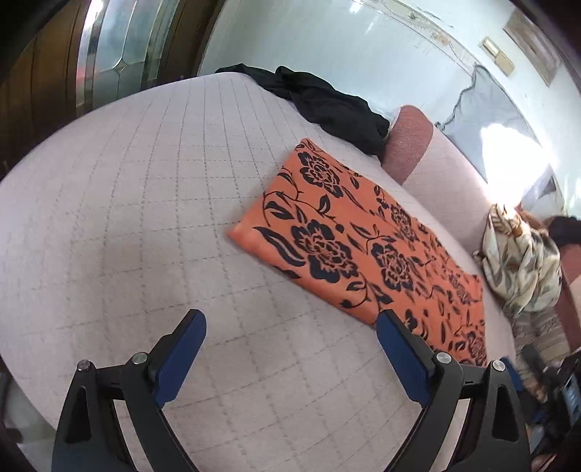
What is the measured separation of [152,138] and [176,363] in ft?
0.834

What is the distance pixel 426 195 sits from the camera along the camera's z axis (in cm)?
51.0

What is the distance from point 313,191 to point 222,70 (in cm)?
57.1

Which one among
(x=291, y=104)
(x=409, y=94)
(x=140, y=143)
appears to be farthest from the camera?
(x=409, y=94)

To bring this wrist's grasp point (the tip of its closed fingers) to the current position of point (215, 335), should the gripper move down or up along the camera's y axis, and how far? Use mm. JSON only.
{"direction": "down", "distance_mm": 22}

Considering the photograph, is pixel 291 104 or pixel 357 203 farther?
pixel 291 104

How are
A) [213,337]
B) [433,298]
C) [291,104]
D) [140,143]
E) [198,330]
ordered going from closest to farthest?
[198,330] → [213,337] → [140,143] → [433,298] → [291,104]

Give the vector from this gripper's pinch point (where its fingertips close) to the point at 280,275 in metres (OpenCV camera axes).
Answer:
(-0.007, -0.012, 0.051)

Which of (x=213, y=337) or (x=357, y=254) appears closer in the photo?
(x=213, y=337)

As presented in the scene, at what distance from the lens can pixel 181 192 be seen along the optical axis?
0.184 m

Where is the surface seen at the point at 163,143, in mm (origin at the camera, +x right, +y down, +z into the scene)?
(-147, -123, 209)

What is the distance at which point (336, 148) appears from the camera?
0.403 m

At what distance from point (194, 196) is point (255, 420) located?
0.188 m

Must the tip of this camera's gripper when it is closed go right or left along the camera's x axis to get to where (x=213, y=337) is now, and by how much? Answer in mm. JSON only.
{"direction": "left", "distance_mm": 49}

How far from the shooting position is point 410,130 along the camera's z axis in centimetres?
46.0

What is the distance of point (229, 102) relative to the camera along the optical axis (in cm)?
33.7

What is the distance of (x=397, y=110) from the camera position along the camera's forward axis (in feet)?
1.937

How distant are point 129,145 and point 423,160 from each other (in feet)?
2.017

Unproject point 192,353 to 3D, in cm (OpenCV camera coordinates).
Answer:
(-4.2, 4.5, 8.2)

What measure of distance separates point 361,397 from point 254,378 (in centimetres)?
9.1

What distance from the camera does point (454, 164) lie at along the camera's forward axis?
0.465 metres

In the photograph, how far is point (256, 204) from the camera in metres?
0.196

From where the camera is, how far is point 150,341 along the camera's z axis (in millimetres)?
113

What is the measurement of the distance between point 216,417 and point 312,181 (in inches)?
9.58

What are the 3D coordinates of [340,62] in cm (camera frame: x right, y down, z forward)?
(18.5, -66.6, 57.4)

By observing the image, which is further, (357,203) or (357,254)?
(357,203)

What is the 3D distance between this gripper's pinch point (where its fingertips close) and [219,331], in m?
0.050
